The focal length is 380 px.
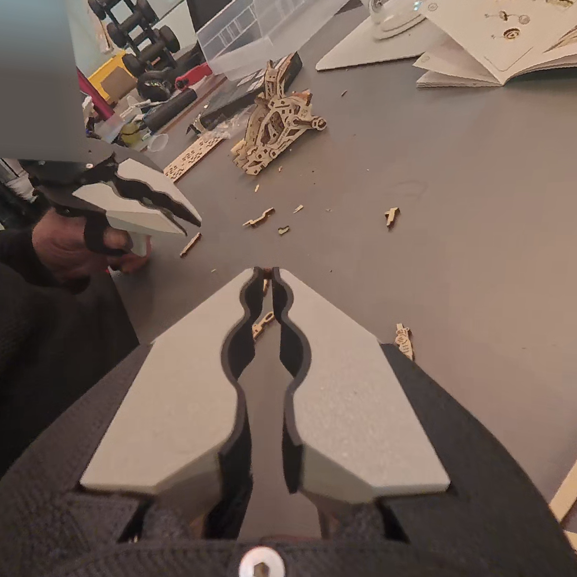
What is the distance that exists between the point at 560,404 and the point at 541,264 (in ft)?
0.23

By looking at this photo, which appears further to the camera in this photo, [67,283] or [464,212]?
[67,283]

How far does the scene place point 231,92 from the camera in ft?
2.07

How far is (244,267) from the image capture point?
31.5 cm

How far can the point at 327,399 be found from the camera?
7.9 cm

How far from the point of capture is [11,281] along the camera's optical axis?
275 mm

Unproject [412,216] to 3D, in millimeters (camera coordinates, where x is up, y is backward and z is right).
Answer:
(45, -253, 78)

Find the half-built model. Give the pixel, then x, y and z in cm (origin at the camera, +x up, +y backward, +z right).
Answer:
[272,121], at (17.7, -42.0, -1.8)

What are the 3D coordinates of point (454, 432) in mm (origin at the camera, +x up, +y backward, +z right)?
(-28, -74, 31)

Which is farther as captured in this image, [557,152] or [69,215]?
[69,215]

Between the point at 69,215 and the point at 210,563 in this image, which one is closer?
the point at 210,563

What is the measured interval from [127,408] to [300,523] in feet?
0.39

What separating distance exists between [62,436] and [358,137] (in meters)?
0.35

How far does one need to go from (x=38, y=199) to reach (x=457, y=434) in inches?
92.93

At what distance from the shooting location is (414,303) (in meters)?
0.21

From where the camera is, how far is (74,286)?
1.322 feet

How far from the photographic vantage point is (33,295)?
0.932 ft

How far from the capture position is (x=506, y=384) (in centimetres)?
15.7
